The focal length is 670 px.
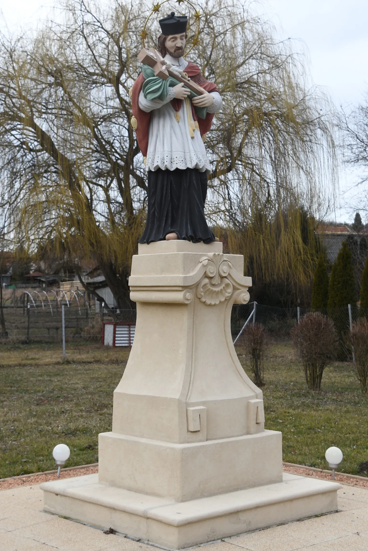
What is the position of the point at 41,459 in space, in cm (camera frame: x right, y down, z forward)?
(-155, 201, 732)

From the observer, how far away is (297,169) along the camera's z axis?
57.0ft

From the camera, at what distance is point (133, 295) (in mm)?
5472

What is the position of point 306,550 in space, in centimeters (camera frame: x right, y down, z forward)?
(80, 181, 441)

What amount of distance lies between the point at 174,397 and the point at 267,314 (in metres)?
18.0

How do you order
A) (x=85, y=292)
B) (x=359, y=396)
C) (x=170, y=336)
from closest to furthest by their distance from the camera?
(x=170, y=336) < (x=359, y=396) < (x=85, y=292)

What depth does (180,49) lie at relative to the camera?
225 inches

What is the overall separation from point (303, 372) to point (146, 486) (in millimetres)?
10406

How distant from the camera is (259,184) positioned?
57.6 feet

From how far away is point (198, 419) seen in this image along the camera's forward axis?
5.00 meters

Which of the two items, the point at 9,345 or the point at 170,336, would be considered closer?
the point at 170,336

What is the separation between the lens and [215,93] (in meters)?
5.91

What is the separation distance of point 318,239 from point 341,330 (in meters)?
3.12

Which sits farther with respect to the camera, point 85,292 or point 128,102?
point 85,292

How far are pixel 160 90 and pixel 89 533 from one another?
339 cm

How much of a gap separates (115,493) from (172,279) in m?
1.67

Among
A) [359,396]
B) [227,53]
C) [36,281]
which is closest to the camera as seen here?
[359,396]

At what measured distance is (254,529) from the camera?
15.7 ft

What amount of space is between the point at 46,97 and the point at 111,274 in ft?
19.9

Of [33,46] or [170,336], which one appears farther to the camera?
[33,46]

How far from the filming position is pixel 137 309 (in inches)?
218

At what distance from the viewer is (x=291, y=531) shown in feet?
15.7

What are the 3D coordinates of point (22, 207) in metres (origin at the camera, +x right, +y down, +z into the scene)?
(-4.36, -1.84, 18.09)
